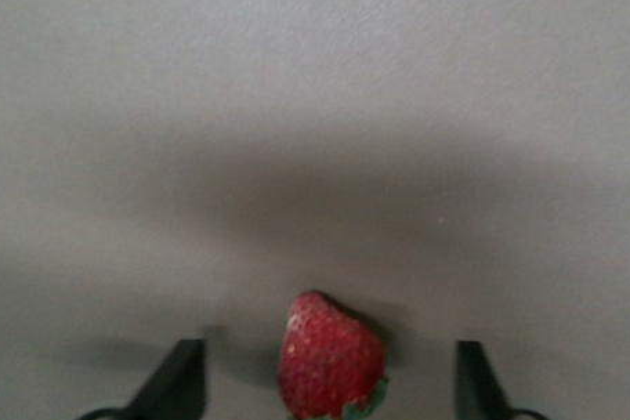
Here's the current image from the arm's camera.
- Exercise: find the lateral displacement from the fingertips to the red strawberry located at (333, 382). Give it in mm.
- 2 millimeters to the right
